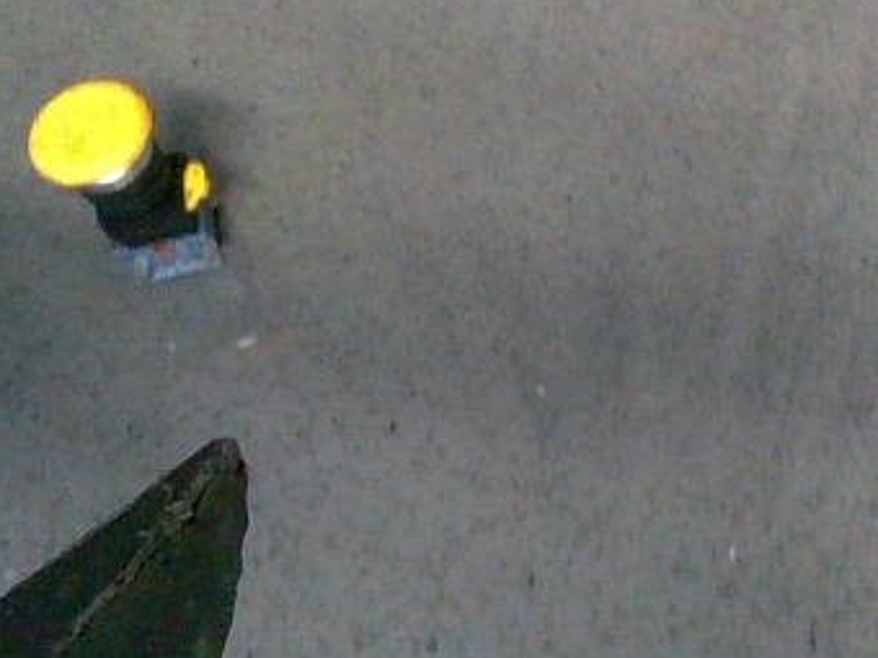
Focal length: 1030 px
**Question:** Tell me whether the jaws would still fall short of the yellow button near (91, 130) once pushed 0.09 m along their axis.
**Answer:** yes

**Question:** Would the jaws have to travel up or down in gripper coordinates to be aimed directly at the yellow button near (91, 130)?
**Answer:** down

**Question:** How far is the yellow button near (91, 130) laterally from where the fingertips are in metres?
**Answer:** left by 0.157

